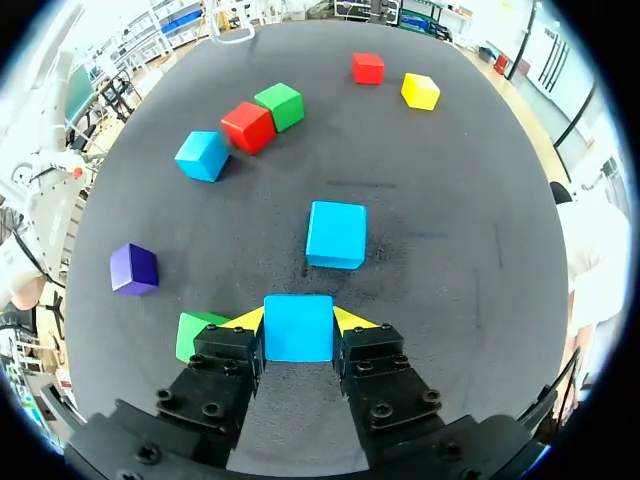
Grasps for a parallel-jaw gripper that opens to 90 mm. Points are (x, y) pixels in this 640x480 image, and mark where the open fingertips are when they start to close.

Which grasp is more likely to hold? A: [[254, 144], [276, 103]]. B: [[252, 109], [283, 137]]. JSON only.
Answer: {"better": "B", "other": "too_narrow"}

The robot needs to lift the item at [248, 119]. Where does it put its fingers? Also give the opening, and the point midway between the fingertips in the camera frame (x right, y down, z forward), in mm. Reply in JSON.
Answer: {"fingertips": [[239, 156], [308, 106]], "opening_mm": 80, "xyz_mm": [-26, -89, 164]}

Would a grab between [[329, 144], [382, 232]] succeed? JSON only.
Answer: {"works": false, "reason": "slips"}

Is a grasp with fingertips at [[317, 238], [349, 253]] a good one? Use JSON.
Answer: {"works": false, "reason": "too_narrow"}

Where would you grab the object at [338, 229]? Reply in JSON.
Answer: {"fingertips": [[292, 237], [377, 246]]}

